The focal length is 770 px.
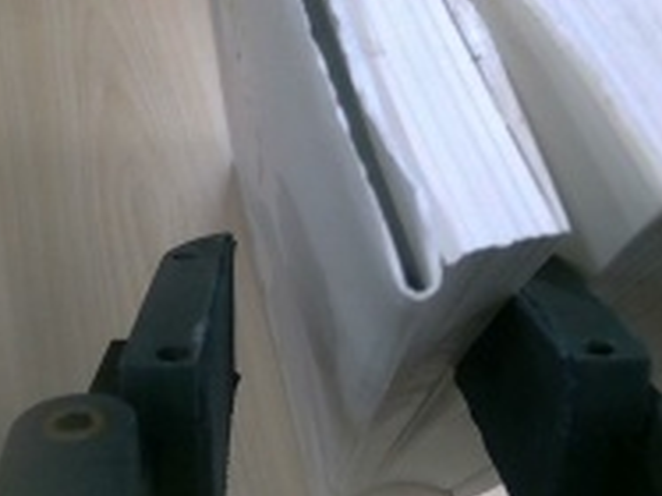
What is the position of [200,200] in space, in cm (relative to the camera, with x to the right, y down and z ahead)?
(-5.2, -1.9, 29.9)

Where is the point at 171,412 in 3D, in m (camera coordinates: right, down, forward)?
(-0.015, 0.016, 0.073)

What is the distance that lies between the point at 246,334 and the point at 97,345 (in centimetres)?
5.3

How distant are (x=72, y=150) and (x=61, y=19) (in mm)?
68

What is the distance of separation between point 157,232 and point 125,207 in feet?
0.056

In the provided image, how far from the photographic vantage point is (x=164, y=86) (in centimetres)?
32.0

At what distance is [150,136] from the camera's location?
31.0 centimetres

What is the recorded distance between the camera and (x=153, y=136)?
1.016ft

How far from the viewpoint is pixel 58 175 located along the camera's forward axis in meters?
0.298

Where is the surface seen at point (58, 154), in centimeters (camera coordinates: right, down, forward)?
(-10.9, -3.8, 30.2)

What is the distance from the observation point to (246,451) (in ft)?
0.852

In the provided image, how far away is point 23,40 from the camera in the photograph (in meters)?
0.324

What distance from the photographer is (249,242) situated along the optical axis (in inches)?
11.49

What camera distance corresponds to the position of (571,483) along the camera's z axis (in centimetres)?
7.7

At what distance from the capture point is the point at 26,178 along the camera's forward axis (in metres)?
0.296

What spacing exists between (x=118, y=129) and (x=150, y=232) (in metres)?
0.049
